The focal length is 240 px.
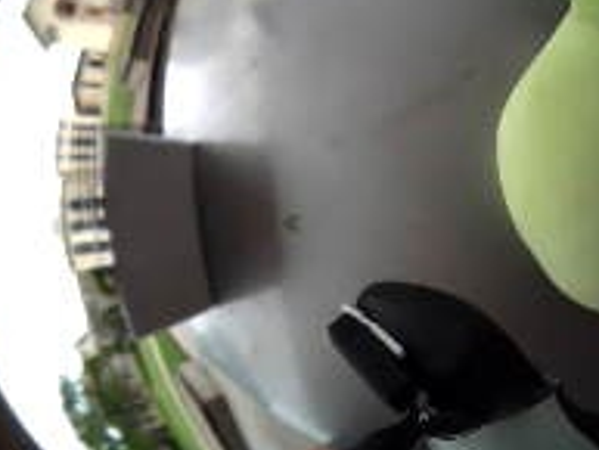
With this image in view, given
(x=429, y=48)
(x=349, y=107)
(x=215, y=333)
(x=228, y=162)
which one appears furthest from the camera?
(x=215, y=333)

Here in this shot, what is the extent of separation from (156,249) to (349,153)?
340 mm

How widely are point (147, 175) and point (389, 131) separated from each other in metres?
0.367

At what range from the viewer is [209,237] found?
0.425 metres

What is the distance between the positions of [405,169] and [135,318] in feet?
1.400

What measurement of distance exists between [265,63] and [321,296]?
0.292m

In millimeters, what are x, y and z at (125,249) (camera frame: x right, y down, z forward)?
(-267, 52, 328)

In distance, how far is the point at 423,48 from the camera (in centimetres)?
13.9

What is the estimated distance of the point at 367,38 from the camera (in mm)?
166

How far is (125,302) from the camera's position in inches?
12.81

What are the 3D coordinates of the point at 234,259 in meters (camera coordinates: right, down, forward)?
(-0.101, 0.056, 0.377)

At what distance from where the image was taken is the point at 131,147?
0.323m

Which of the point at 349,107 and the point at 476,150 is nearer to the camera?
the point at 476,150

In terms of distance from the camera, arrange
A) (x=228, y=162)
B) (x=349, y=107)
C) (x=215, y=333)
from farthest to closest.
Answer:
(x=215, y=333) > (x=228, y=162) > (x=349, y=107)

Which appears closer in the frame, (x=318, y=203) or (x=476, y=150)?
(x=476, y=150)

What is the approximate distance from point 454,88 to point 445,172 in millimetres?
63

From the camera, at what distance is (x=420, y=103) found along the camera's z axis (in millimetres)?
155

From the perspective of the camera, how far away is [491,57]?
4.27 inches

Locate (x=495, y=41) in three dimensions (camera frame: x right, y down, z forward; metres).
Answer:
(0.140, -0.117, 0.102)

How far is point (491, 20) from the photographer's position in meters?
0.097

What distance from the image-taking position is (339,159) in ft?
0.711

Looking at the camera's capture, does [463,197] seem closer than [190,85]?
Yes

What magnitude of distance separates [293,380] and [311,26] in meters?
0.467
